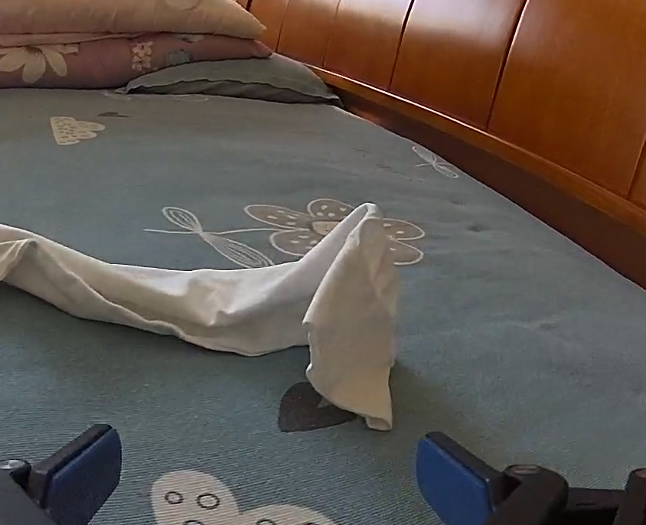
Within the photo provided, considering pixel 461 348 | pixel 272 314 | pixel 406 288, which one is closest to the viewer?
pixel 272 314

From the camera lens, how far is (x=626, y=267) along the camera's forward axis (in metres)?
0.563

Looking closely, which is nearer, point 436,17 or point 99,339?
point 99,339

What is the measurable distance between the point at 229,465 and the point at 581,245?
532 millimetres

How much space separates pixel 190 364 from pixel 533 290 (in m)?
0.306

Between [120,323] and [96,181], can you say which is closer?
[120,323]

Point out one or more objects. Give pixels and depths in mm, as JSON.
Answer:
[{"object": "bed", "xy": [153, 161], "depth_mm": 575}, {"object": "carved wooden headboard", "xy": [596, 32], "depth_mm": 614}]

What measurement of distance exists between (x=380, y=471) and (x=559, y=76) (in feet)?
1.984

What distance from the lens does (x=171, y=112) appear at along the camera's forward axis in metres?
0.809

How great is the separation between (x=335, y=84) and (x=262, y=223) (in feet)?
2.308

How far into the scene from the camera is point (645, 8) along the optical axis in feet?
1.820

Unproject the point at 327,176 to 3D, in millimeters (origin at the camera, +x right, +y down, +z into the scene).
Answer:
(6, -97, 640)

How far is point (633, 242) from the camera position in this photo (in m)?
0.553

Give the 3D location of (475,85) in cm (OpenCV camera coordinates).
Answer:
(22.9, -26.4, 80.0)

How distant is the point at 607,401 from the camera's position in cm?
32.4

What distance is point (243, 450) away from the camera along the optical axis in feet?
0.783

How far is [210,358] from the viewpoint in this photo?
29.2cm

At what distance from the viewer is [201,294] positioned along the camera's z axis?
30.1cm
